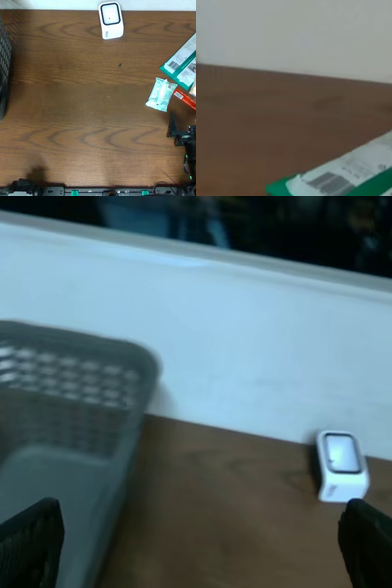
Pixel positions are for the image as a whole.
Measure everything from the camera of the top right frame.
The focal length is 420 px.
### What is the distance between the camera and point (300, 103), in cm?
54.2 cm

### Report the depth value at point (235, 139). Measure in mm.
453 mm

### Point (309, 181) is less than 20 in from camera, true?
yes

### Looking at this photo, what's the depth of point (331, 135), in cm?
47.6 cm

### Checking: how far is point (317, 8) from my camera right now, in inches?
23.1 in

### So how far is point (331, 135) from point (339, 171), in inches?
3.5 in

